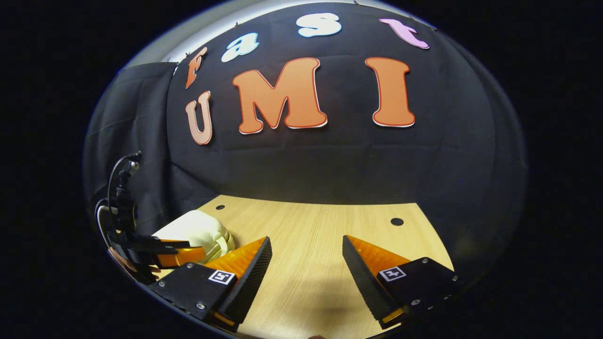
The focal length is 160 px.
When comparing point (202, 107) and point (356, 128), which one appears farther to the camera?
point (202, 107)

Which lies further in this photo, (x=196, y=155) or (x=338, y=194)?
(x=196, y=155)

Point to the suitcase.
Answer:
(195, 230)

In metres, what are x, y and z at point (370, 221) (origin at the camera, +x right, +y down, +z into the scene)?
(0.241, 0.202, 0.491)

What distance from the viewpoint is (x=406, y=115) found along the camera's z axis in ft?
1.200

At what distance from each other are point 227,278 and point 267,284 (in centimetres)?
34.3

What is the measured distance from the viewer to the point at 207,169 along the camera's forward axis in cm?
71.6

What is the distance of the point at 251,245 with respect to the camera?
0.123 meters

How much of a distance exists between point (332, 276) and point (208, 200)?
0.872 meters

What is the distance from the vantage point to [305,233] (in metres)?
0.488

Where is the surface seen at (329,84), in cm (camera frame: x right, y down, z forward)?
(7.8, -31.3, 39.3)

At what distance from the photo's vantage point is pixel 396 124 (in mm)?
392

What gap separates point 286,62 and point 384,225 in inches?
28.89

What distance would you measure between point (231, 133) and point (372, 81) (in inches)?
22.86

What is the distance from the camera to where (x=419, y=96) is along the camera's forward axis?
1.051ft

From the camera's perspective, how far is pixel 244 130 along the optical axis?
0.547m

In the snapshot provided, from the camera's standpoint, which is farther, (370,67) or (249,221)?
(249,221)

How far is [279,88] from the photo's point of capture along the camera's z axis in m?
0.436
